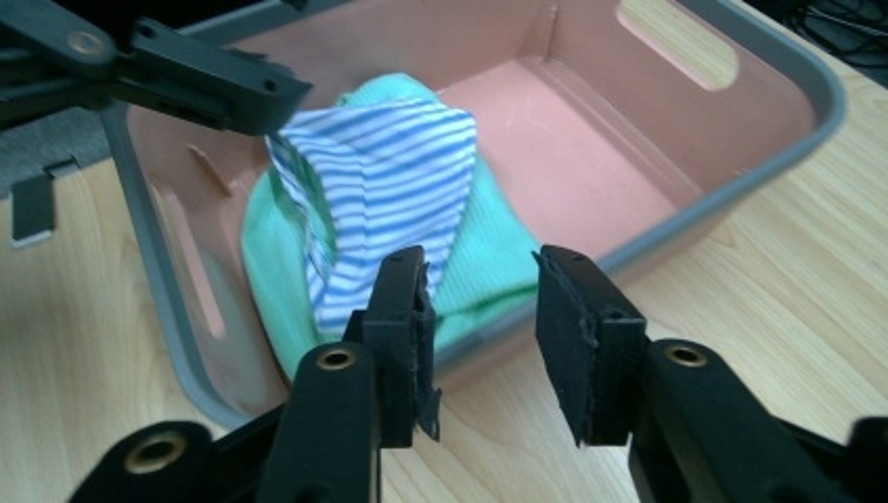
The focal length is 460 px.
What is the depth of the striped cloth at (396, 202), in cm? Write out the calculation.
True size ≈ 8.4 cm
Opposite edges: (307, 226), (469, 183)
Size in pixels = √((469 - 307)² + (226 - 183)²) = 168 px
Distance from the camera = focal length · true size / size in pixels = 460 · 8.4 / 168 = 23.0 cm
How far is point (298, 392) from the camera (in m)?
0.06
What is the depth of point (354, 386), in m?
0.07
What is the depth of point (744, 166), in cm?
22.9
